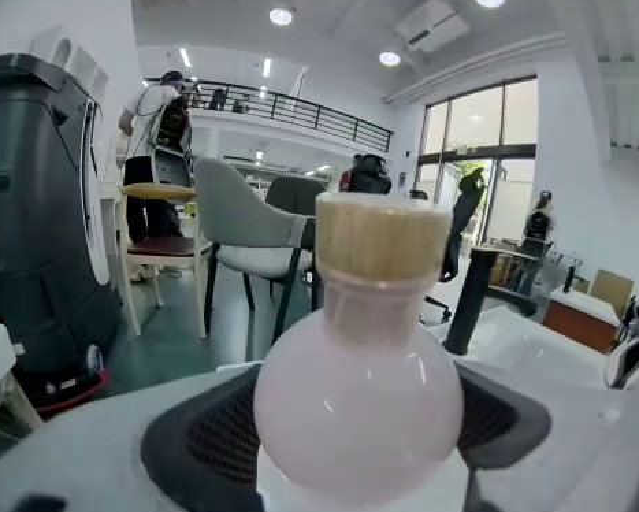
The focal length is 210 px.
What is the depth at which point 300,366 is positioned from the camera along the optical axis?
59 mm

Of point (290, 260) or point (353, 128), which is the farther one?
point (353, 128)

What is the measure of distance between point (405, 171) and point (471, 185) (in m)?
5.423

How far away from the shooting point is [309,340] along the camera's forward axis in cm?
6.4

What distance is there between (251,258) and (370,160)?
4.131 feet

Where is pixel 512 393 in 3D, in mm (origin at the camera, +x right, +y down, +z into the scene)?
(53, 40, 36)

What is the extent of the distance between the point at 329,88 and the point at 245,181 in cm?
680.2

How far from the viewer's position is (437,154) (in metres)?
4.954

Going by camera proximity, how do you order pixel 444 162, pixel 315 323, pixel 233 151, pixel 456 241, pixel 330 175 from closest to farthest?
pixel 315 323 → pixel 456 241 → pixel 444 162 → pixel 233 151 → pixel 330 175

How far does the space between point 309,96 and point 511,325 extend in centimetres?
707.3

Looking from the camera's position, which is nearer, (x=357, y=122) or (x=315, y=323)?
(x=315, y=323)

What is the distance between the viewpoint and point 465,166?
4199 millimetres

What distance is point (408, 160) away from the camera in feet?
19.035

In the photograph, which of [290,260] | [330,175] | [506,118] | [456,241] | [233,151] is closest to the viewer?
[290,260]

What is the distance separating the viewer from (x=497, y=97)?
10.087 ft

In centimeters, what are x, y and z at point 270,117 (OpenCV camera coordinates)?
(-151.0, -391.7, 531.0)

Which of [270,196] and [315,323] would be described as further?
[270,196]

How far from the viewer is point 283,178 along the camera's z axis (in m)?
1.187

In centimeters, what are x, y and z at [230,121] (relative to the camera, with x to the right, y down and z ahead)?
(-254.1, -365.4, 504.6)

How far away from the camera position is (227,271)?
1829 mm

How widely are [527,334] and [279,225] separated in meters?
0.768

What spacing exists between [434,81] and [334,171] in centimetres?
408.0

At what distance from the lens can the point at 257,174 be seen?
20.780ft
